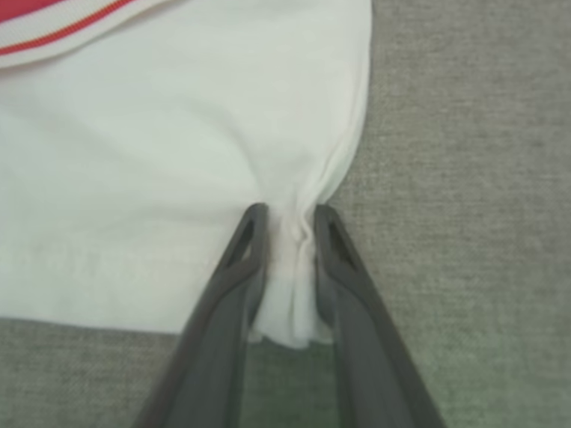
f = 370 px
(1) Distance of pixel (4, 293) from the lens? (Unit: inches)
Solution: 3.5 in or so.
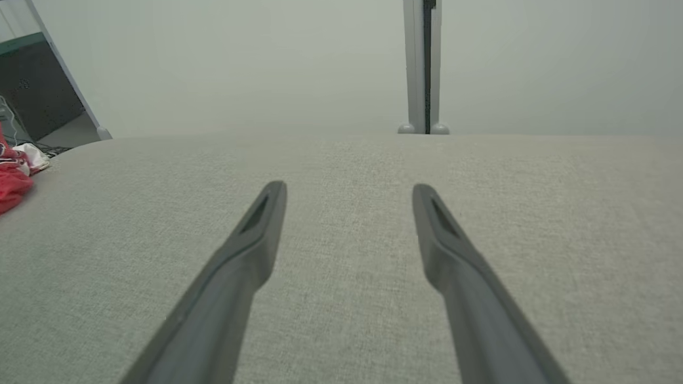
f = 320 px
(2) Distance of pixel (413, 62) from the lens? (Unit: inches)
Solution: 23.9 in or so.
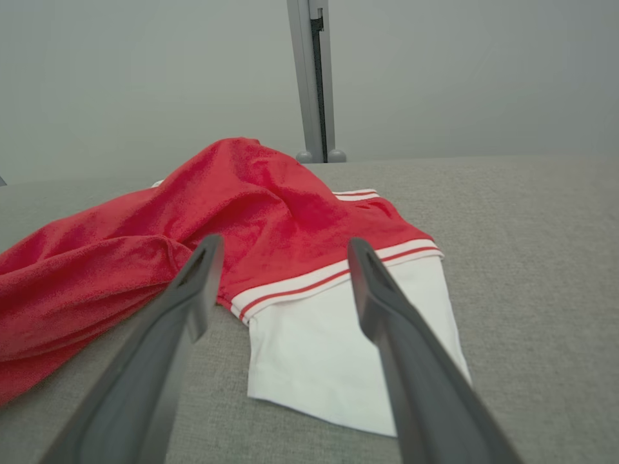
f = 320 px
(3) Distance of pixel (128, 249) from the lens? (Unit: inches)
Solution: 7.8 in or so.
